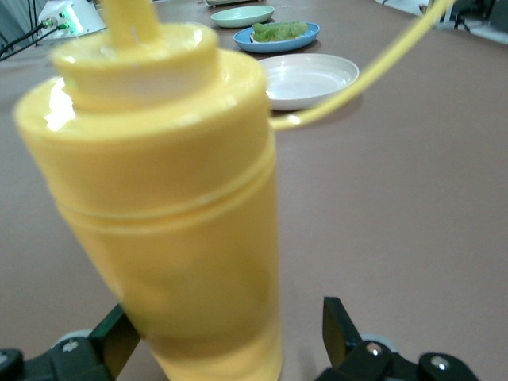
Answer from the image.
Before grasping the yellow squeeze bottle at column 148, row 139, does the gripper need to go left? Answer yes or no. yes
